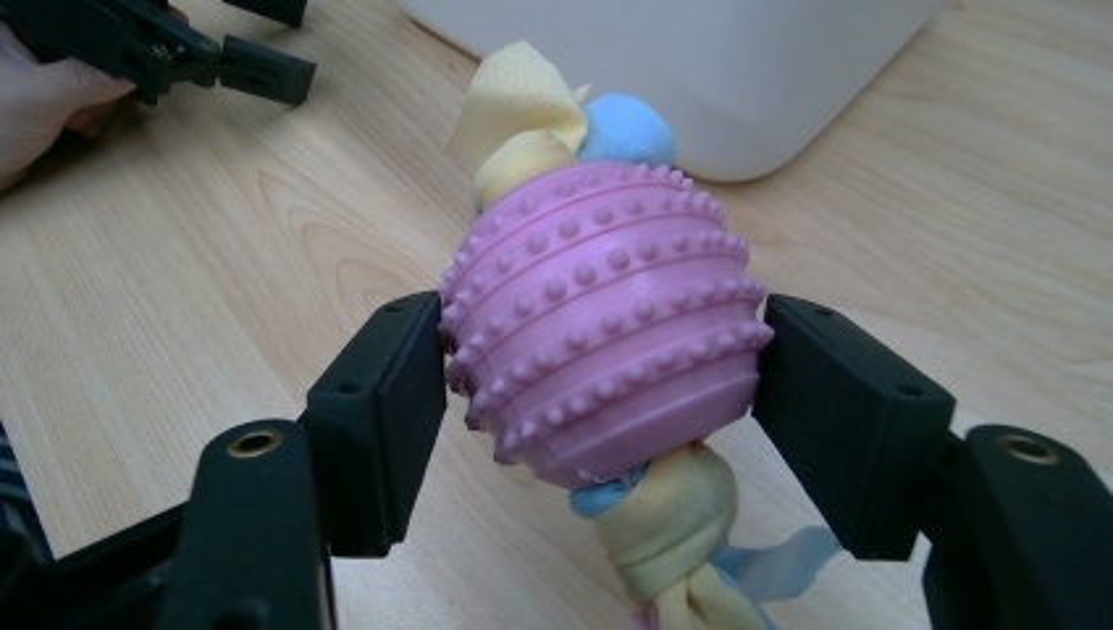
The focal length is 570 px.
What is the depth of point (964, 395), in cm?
17.8
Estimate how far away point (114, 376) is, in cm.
22.7
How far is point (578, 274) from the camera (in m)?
0.082
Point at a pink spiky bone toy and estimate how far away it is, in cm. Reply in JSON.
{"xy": [605, 334], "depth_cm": 8.0}
